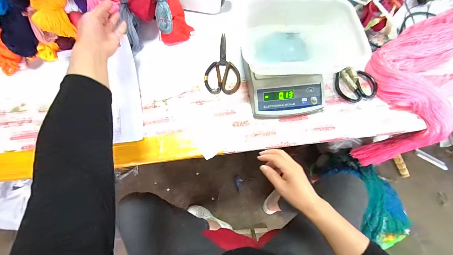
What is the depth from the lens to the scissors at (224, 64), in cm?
55.8
